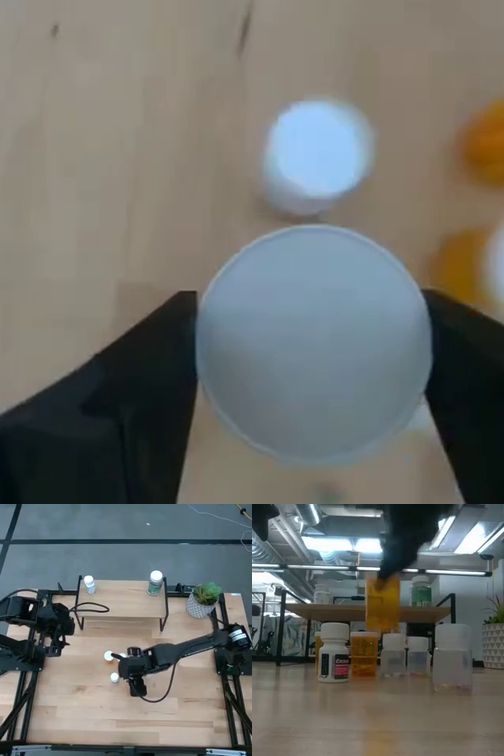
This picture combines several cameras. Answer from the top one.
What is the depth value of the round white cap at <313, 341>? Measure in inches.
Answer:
3.5 inches
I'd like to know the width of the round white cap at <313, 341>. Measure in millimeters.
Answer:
42 millimeters
